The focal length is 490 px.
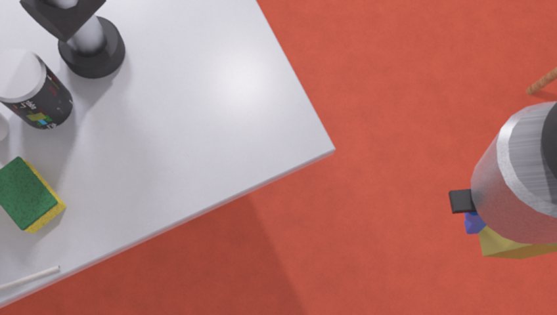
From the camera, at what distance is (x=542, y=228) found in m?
0.236

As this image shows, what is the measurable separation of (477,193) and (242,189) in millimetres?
458

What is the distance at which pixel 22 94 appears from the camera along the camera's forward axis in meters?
0.600

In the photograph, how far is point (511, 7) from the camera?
1632 millimetres

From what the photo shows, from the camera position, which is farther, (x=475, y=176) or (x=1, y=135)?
(x=1, y=135)

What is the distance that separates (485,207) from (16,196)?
0.590 m

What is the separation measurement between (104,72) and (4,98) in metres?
0.151

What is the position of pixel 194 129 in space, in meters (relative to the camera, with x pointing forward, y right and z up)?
(0.717, -0.124, 0.041)

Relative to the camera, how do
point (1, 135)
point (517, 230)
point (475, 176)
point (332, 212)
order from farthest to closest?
1. point (332, 212)
2. point (1, 135)
3. point (475, 176)
4. point (517, 230)

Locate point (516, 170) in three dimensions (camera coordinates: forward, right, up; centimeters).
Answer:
(22.6, 11.0, -0.6)

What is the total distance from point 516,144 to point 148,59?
0.616 metres

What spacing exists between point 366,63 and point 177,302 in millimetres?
907

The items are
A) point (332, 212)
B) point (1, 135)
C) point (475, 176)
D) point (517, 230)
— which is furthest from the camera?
point (332, 212)

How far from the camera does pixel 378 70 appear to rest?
1535 mm

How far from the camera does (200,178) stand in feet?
2.290

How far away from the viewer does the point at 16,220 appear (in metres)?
0.629

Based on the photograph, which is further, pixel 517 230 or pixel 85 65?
pixel 85 65

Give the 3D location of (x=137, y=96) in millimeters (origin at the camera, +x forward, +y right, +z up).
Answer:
(726, -210, 91)

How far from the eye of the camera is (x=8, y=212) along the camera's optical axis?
0.631m

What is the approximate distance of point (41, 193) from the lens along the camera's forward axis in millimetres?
640

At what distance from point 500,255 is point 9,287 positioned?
1.950 feet

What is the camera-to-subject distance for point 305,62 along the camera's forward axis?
1.527 metres

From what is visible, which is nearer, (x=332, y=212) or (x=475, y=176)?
(x=475, y=176)
